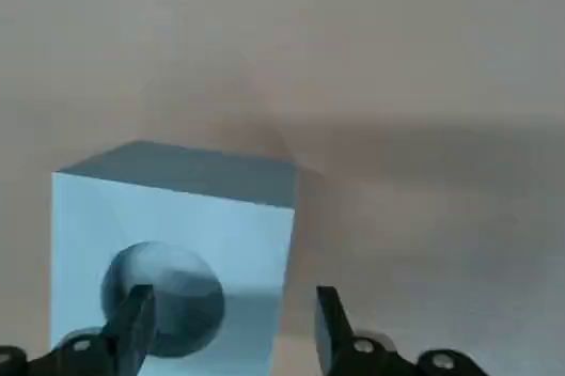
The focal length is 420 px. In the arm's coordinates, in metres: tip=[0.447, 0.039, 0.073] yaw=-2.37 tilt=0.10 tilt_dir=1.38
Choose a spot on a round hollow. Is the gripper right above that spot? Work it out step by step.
Round hollow: at (188, 291)
Where the gripper would land: (236, 302)
Error right in the picture ≈ -0.020 m
Error up in the picture ≈ 0.000 m
Picture right, in the arm's axes = (cos(yaw), sin(yaw)) = (cos(-2.37), sin(-2.37)) = (-0.717, -0.697)
Picture up, in the arm's axes = (-sin(yaw), cos(yaw)) = (0.697, -0.717)
Move = error right × picture right + error up × picture up = -0.020 × (-0.717, -0.697) + 0.000 × (0.697, -0.717) = (0.014, 0.014) m
Goal = tip + move = (0.447, 0.039) + (0.014, 0.014) = (0.461, 0.053) m
Distance to move = √(0.014² + 0.014²) = 0.01980 m
Lined up (within 0.02 m)? 0.01980 < 0.02, so yes
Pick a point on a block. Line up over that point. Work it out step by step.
Block: at (193, 223)
Where the gripper would land: (236, 302)
Error right in the picture ≈ -0.014 m
Error up in the picture ≈ 0.032 m
Picture right, in the arm's axes = (cos(yaw), sin(yaw)) = (cos(-2.37), sin(-2.37)) = (-0.717, -0.697)
Picture up, in the arm's axes = (-sin(yaw), cos(yaw)) = (0.697, -0.717)
Move = error right × picture right + error up × picture up = -0.014 × (-0.717, -0.697) + 0.032 × (0.697, -0.717) = (0.032, -0.013) m
Goal = tip + move = (0.447, 0.039) + (0.032, -0.013) = (0.479, 0.026) m
Distance to move = √(0.032² + (-0.013)²) = 0.035 m
Already lined up (within 0.02 m)? 0.035 ≥ 0.02, so no
